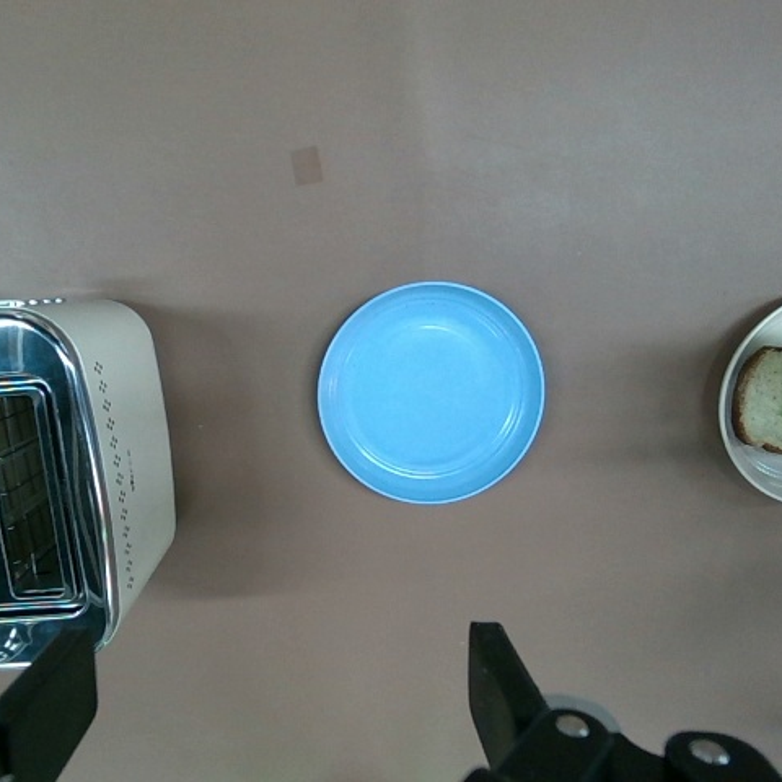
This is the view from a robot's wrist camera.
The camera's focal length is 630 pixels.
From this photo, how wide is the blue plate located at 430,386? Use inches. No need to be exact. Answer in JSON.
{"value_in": 8}
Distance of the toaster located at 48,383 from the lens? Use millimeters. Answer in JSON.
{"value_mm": 395}
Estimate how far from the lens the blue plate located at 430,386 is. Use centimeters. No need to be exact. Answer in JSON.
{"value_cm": 57}
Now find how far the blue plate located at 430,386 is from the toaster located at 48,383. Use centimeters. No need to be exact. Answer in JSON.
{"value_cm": 32}
